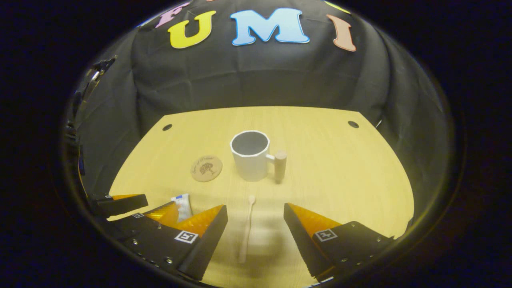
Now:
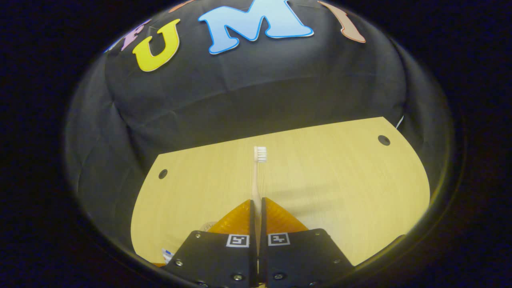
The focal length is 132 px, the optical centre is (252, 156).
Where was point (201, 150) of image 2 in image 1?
[207, 111]
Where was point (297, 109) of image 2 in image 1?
[286, 92]
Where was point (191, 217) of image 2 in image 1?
[194, 147]
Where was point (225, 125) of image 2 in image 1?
[229, 97]
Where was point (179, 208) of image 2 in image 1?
[184, 142]
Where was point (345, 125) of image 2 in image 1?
[321, 109]
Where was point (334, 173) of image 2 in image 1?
[303, 131]
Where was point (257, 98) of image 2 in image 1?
[257, 80]
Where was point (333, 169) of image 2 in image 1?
[303, 129]
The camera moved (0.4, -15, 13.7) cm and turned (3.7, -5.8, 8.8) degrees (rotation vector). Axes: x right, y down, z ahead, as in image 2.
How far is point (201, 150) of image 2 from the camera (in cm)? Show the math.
Same point in image 1: (207, 111)
Lens distortion: too large to triangulate
Depth ~ 47.6 cm
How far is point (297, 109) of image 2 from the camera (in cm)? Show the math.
Same point in image 1: (286, 92)
Lens distortion: too large to triangulate
Depth ~ 43.3 cm
